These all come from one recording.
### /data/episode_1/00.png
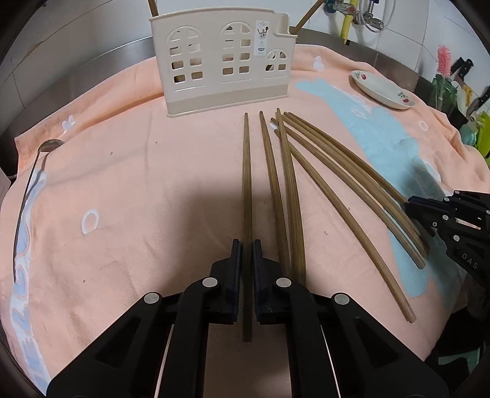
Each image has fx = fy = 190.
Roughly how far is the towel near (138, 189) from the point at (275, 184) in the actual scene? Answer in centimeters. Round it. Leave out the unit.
12
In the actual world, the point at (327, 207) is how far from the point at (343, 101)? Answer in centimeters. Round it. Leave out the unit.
26
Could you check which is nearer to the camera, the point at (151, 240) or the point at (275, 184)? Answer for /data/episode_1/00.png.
point at (151, 240)
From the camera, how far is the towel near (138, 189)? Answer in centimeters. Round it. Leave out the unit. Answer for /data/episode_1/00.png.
15
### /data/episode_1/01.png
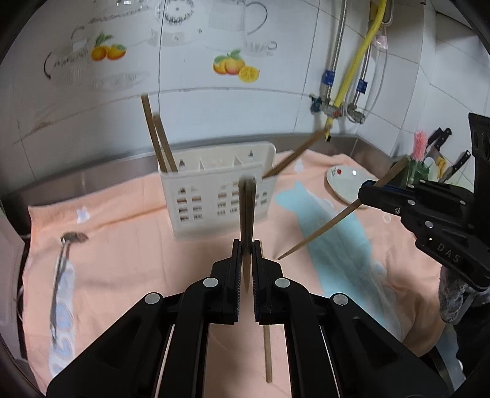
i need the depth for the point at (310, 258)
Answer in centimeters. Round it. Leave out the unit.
32
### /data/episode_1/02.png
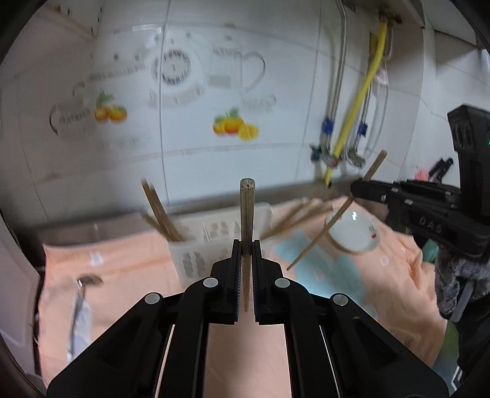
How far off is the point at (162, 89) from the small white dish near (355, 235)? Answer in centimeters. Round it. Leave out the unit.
61
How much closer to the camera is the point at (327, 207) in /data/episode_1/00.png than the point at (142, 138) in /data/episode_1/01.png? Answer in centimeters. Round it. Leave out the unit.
16
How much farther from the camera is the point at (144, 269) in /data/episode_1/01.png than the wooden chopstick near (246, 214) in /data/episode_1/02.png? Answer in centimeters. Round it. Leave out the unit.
15
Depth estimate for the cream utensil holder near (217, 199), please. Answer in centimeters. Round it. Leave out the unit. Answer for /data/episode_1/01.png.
29
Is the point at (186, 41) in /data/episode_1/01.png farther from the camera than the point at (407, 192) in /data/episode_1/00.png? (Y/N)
Y.
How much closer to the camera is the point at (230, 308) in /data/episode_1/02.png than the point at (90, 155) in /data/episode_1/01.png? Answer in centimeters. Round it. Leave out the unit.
20
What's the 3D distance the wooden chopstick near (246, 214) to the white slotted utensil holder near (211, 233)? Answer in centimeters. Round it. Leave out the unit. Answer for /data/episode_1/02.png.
26
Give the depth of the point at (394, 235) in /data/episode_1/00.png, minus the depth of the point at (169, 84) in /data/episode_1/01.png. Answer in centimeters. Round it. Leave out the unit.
-14
